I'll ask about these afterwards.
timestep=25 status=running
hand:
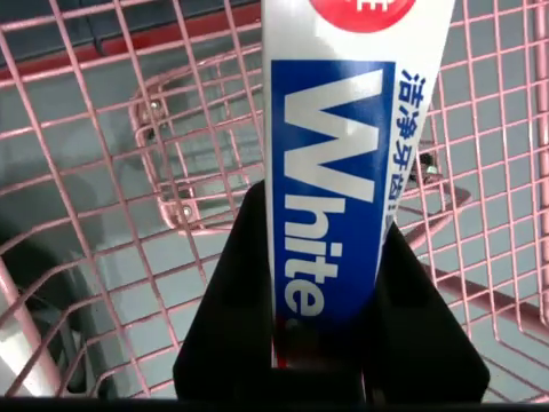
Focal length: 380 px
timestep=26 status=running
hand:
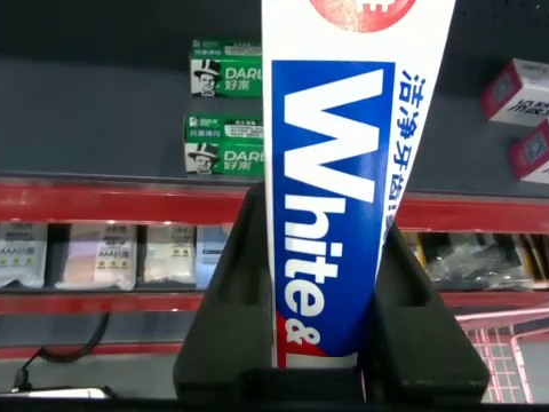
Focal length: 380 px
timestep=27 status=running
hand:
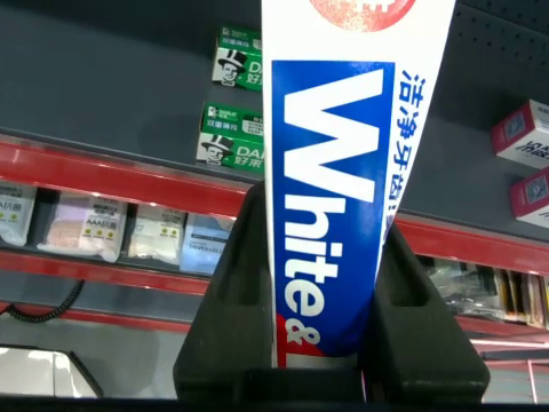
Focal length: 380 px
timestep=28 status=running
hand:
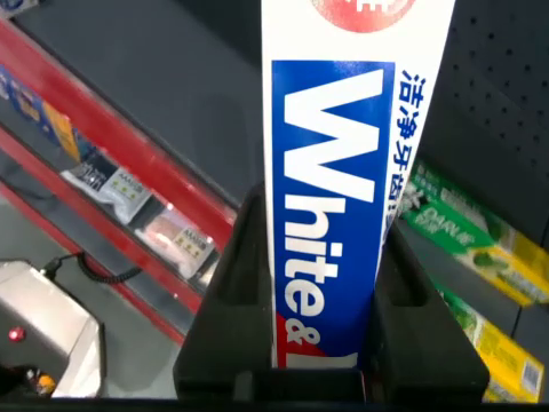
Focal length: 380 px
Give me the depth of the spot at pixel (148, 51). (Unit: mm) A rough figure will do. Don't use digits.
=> Three hundred fifty-seven millimetres.
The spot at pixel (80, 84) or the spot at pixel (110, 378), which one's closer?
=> The spot at pixel (80, 84).
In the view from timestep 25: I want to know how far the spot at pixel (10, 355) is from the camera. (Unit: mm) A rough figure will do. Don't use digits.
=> Five hundred eighty-one millimetres.
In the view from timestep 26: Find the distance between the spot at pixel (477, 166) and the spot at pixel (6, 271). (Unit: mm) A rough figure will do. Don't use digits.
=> Seven hundred forty-four millimetres.
